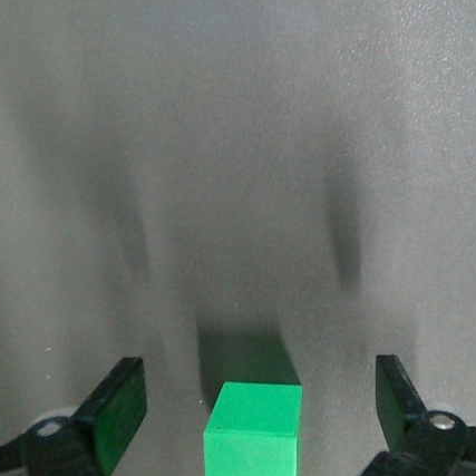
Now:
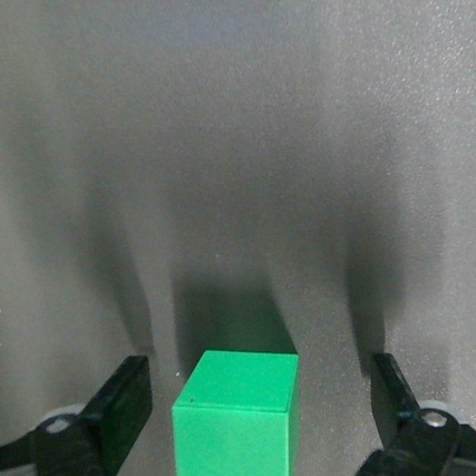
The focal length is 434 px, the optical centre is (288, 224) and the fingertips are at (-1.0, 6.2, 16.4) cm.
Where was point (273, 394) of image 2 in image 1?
[283, 421]
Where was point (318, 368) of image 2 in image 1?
[318, 396]
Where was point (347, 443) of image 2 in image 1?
[339, 455]
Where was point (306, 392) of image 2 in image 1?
[308, 418]
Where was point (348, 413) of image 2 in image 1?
[342, 431]
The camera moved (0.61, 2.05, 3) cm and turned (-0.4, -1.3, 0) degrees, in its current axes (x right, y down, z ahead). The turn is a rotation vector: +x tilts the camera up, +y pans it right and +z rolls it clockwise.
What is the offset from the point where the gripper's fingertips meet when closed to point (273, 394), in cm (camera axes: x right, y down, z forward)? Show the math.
Match in image 1: (283, 421)
Lens distortion: small
Corrected for the turn = (283, 421) rotated by (0.4, 1.3, 0) degrees = (293, 417)
Parallax in y = 417 − 394 = 23 px
Pixels from centre = 417 − 224 = 193 px
Depth = (focal length × move down − pixels from centre × move ahead) ÷ parallax = (434 × 2.05 − 193 × 3) ÷ 23 = (889.7 − 579) ÷ 23 = 310.7 ÷ 23 = 13.5 cm
Right of the camera = (x − centre x) × depth ÷ focal length = (273 − 288) × 13.5 ÷ 434 = -0.5 cm
Down from the camera = (y − centre y) × depth ÷ focal length = (394 − 224) × 13.5 ÷ 434 = 5.3 cm
Offset = (right, down, depth) − fingertips = (-0.5, 5.3, 13.5) − (-1.0, 6.2, 16.4) = (0.5, -0.9, -2.9) cm
If I closed now, would that point be between the fingertips? maybe
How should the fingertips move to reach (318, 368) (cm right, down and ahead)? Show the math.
Match in image 1: (318, 396)
Lens distortion: small
Corrected for the turn = (318, 396) rotated by (0.4, 1.3, 0) degrees = (328, 393)
Parallax in y = 393 − 368 = 25 px
Pixels from centre = 393 − 224 = 169 px
Depth = (focal length × move down − pixels from centre × move ahead) ÷ parallax = (434 × 2.05 − 169 × 3) ÷ 25 = (889.7 − 507) ÷ 25 = 382.7 ÷ 25 = 15.3 cm
Right of the camera = (x − centre x) × depth ÷ focal length = (318 − 288) × 15.3 ÷ 434 = 1.1 cm
Down from the camera = (y − centre y) × depth ÷ focal length = (368 − 224) × 15.3 ÷ 434 = 5.1 cm
Offset = (right, down, depth) − fingertips = (1.1, 5.1, 15.3) − (-1.0, 6.2, 16.4) = (2.1, -1.1, -1.1) cm
If I closed now, would that point be between the fingertips? maybe
